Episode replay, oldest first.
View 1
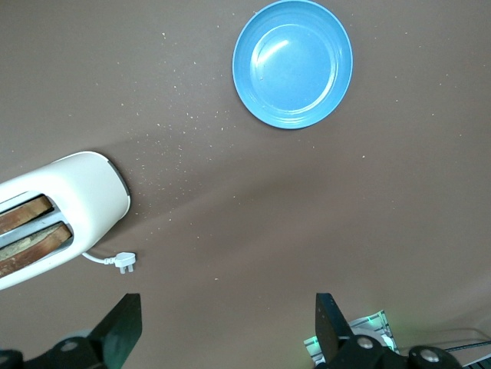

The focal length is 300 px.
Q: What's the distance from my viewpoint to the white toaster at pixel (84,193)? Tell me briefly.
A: That's 0.40 meters.
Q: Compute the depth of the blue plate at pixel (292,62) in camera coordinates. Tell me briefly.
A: Looks like 0.50 meters.
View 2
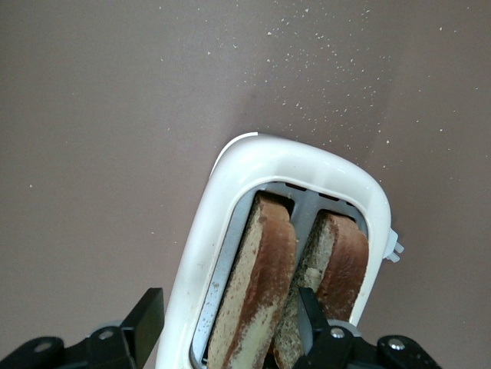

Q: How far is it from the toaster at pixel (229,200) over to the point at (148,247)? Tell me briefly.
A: I'd say 0.21 meters.
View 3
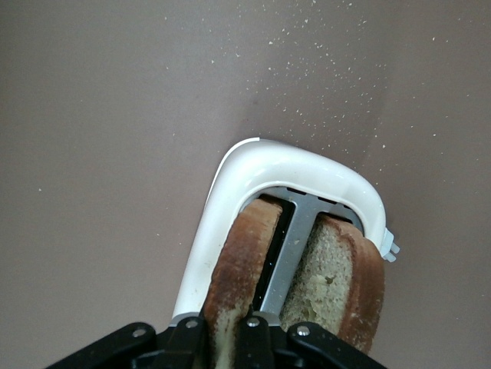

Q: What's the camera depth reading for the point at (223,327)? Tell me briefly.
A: Its depth is about 0.12 meters.
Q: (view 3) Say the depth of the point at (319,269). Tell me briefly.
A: 0.18 meters from the camera.
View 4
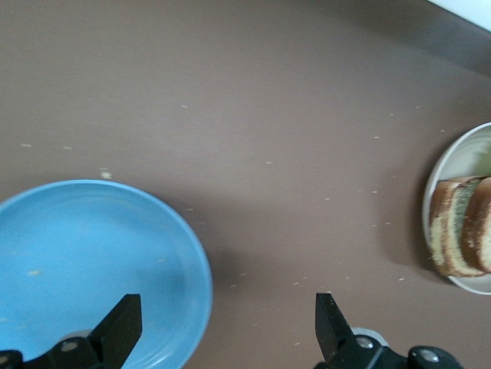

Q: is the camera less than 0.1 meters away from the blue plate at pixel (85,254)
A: No.
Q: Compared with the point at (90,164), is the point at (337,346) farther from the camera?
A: No.
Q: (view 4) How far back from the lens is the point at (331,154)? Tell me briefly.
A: It's 0.31 meters away.
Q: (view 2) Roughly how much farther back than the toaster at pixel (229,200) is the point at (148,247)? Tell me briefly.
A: By about 0.17 meters.
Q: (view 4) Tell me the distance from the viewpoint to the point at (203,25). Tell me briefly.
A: The point at (203,25) sits about 0.28 meters away.
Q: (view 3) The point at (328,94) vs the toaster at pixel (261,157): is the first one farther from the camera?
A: Yes.
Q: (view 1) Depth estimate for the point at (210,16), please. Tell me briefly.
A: Around 0.48 meters.
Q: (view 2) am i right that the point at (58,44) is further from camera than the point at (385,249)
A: Yes.
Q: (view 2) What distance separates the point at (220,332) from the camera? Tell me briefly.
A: 0.17 meters from the camera.
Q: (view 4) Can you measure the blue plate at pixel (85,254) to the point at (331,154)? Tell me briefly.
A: They're about 0.25 meters apart.
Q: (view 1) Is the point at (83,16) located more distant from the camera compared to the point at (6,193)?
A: Yes.
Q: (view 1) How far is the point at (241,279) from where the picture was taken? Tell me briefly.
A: It's 0.62 meters away.
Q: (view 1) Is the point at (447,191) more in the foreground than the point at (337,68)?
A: No.
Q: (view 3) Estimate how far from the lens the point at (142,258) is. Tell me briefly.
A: The depth is 0.36 meters.
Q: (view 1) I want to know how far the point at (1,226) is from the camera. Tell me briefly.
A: Looks like 0.33 meters.
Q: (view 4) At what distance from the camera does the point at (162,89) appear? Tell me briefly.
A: That's 0.27 meters.
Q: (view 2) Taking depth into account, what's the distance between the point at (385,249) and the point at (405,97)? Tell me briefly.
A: Approximately 0.22 meters.
